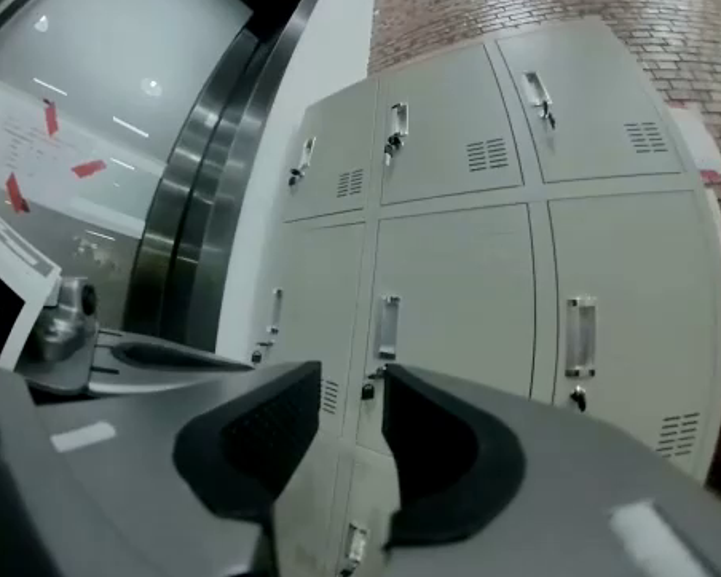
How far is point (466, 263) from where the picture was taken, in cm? Maybe 35.2 cm.
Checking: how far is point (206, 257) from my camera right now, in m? It's 0.479 m away.
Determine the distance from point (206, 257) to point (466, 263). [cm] approx 52.2 cm
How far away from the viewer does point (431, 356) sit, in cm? Around 36.5 cm.
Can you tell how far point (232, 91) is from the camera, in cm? It's roughly 62.2 cm from the lens.
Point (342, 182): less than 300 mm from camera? No
